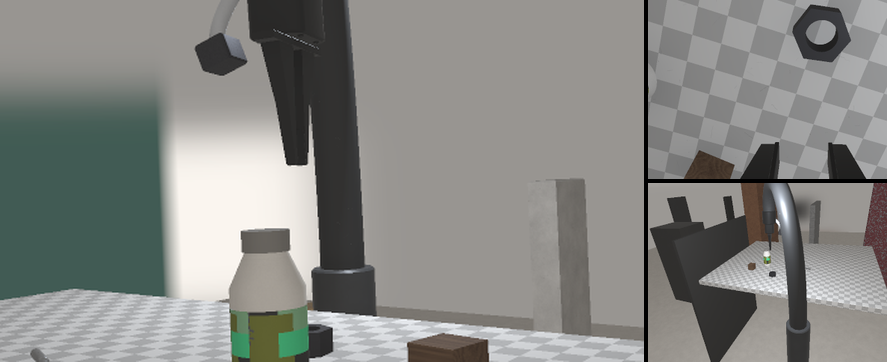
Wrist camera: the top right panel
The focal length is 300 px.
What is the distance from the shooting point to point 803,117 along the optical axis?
0.897ft

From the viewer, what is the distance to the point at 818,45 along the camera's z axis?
243 millimetres

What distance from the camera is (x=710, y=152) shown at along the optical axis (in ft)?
0.98

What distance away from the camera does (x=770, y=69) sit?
0.845 ft

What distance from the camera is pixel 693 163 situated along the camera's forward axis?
28.3 cm

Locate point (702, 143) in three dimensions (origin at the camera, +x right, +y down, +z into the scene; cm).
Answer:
(-6.0, 5.0, 29.7)

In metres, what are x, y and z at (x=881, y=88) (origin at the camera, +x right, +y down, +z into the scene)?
(0.098, 0.000, 0.253)

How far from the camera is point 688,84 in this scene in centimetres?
27.3

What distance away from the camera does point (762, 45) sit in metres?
0.25

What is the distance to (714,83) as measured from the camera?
0.27 meters

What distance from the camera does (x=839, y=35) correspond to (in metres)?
0.22
